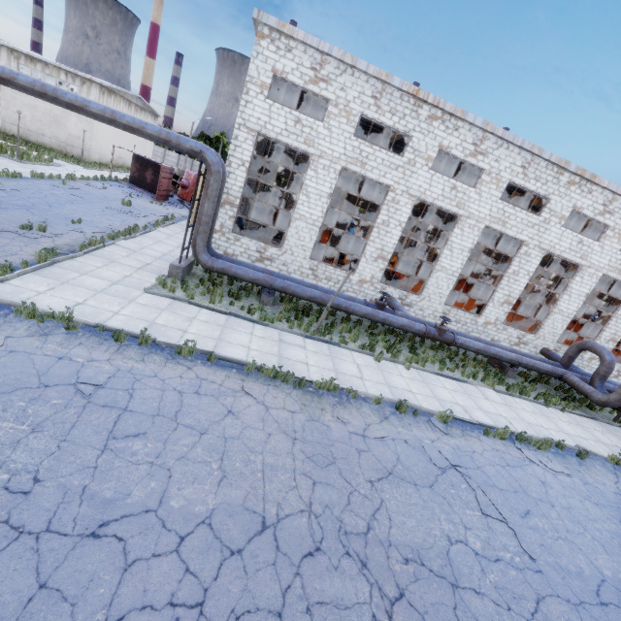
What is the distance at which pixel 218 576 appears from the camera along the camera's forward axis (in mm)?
4199

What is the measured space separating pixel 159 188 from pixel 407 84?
2170 centimetres

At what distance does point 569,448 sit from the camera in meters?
11.4

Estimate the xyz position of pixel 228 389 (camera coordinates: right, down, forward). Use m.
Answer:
(-2.06, 1.98, 7.79)

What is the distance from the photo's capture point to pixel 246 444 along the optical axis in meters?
6.41

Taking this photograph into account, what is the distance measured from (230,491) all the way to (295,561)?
1.49 m

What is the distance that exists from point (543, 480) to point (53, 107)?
4713cm

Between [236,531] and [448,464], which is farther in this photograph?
[448,464]

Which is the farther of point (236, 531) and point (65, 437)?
point (65, 437)

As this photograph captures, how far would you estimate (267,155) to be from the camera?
31125 millimetres

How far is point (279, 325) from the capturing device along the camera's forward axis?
1245 centimetres

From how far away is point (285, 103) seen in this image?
26.5 meters

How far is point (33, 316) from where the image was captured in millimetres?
7637

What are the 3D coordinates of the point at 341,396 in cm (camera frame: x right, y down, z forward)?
(91, 257, 929)

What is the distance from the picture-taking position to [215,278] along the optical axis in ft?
44.4

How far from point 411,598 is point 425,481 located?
271 cm

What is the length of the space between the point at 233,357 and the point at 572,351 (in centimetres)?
1921

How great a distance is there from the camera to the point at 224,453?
19.8 ft

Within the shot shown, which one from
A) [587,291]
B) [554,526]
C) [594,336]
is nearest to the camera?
[554,526]

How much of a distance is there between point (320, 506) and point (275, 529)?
1017 millimetres

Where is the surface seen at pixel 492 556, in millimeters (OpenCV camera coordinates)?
(3518, 4756, 6004)

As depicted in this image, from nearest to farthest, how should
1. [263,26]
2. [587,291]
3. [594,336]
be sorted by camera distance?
[263,26] < [587,291] < [594,336]

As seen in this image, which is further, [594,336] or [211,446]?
[594,336]
